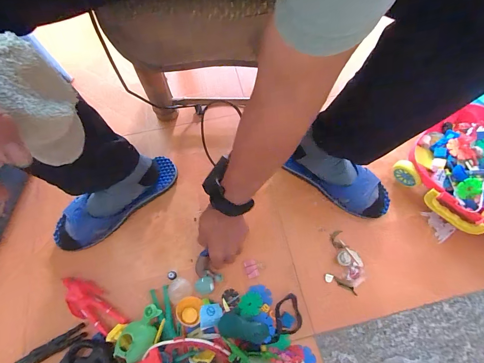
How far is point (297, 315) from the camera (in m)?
0.459
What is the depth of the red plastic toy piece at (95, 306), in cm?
48.8
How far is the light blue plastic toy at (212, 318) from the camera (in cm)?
46.8
